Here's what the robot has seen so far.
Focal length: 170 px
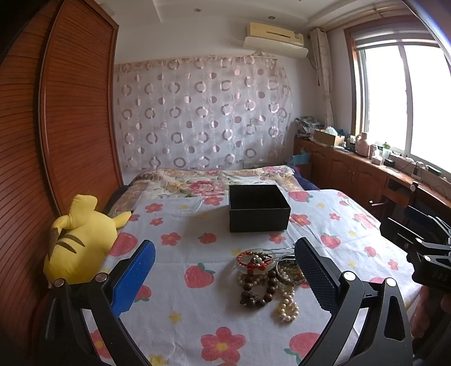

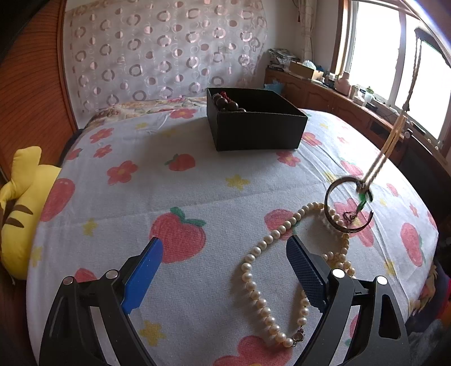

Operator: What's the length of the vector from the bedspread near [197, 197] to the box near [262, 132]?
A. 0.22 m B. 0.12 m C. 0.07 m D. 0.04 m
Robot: B
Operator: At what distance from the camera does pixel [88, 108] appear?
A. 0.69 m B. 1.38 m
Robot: B
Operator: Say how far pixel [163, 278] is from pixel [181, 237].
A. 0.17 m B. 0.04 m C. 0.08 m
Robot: B
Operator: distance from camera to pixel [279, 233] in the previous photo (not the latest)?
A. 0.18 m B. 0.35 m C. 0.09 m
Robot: B
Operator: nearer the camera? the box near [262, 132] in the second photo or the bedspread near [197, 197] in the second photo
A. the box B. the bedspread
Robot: B
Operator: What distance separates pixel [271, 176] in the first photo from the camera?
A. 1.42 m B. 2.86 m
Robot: A
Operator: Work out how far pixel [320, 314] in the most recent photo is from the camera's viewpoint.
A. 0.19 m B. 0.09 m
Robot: B
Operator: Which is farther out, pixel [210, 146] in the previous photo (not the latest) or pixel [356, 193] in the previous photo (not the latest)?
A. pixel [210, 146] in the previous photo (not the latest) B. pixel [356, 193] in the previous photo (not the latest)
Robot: A
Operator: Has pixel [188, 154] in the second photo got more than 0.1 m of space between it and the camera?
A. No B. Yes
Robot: B
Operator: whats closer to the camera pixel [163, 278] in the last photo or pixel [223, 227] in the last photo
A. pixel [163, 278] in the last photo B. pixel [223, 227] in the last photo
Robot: A
